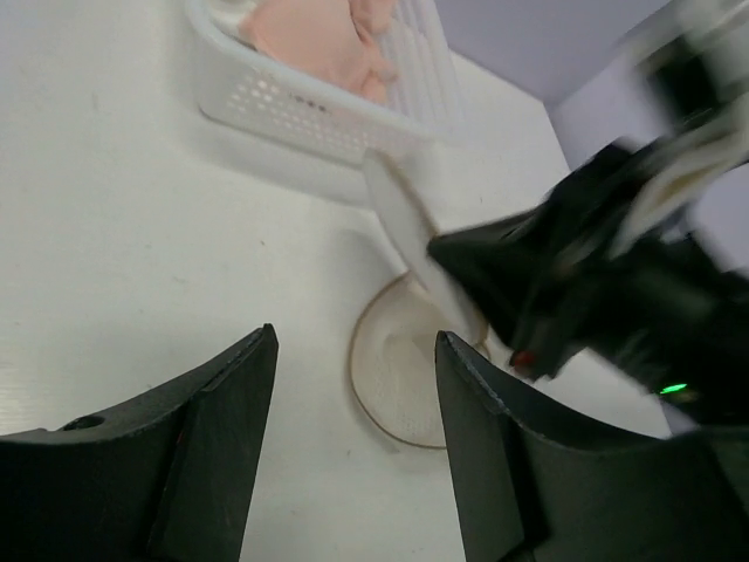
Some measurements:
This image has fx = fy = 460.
the white basket at pixel <246, 90> offset left or right ... 9.4 cm to the left
the white basket at pixel <246, 90> depth (from camera) ... 34.6 cm
